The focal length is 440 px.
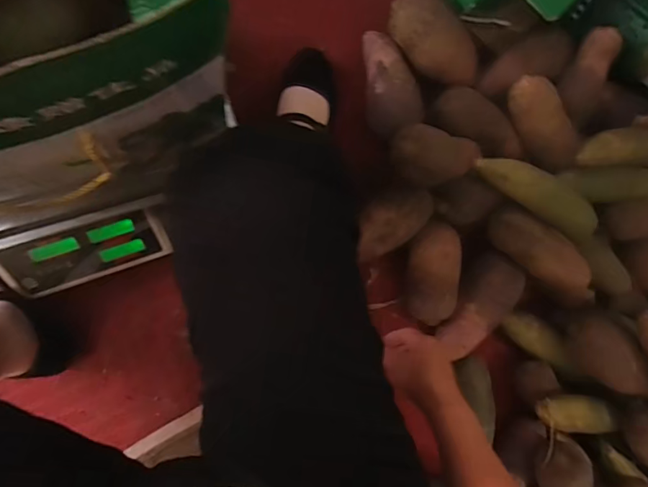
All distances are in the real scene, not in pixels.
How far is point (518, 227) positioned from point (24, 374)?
26.63 inches

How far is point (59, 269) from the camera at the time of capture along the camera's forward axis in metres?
0.573

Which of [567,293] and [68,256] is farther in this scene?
[567,293]

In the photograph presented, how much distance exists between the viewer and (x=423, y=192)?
0.632 meters

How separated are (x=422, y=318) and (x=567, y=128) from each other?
1.161 feet

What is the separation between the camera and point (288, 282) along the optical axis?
395mm

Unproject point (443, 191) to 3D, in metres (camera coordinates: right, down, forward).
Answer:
(0.179, -0.077, 0.652)

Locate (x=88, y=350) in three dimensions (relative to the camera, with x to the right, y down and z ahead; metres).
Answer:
(-0.338, 0.153, 0.625)

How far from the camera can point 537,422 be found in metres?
0.682

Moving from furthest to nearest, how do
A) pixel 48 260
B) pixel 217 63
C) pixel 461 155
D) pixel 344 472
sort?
pixel 461 155 → pixel 48 260 → pixel 344 472 → pixel 217 63

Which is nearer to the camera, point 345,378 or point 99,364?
point 345,378

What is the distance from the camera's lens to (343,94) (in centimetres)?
66.7

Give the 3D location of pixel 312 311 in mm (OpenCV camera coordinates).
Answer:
(-11, 61, 390)

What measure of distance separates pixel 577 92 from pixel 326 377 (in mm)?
585

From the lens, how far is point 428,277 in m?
0.645

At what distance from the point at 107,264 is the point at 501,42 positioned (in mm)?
681

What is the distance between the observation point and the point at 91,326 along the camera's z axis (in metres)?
0.627

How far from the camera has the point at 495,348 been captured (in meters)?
0.755

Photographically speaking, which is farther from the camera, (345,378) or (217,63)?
(345,378)

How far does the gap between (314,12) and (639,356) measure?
67.7cm

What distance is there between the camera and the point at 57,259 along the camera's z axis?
1.863 feet

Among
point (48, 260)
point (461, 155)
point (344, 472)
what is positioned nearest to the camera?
point (344, 472)

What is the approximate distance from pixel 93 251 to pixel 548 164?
26.42 inches
